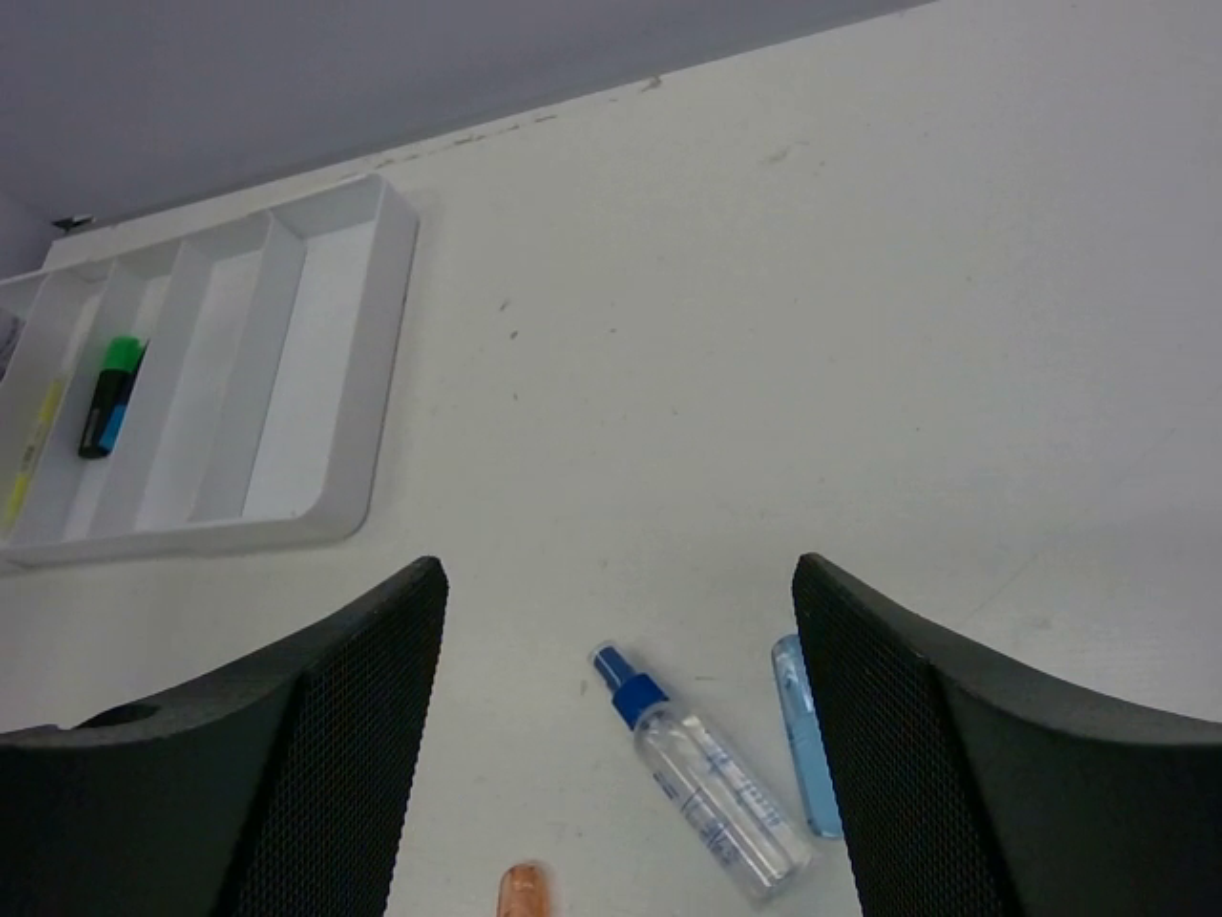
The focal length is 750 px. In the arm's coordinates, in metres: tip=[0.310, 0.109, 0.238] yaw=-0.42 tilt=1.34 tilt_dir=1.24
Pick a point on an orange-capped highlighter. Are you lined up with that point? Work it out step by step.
Orange-capped highlighter: at (524, 887)
Spot straight below the gripper: (810, 712)
Gap right in the picture: about -0.137 m
Gap up in the picture: about -0.072 m
Picture right, in the arm's axes = (cos(yaw), sin(yaw)) = (cos(-0.42), sin(-0.42)) = (0.913, -0.408)
Picture up, in the arm's axes = (-sin(yaw), cos(yaw)) = (0.408, 0.913)
Move = gap right * picture right + gap up * picture up = -0.137 * (0.913, -0.408) + (-0.072) * (0.408, 0.913) = (-0.154, -0.010) m
New position = tip + move = (0.310, 0.109) + (-0.154, -0.010) = (0.156, 0.099) m
Distance to move = sqrt((-0.154)^2 + (-0.010)^2) = 0.154 m
Lined up (within 0.02 m)? 0.154 >= 0.02, so no
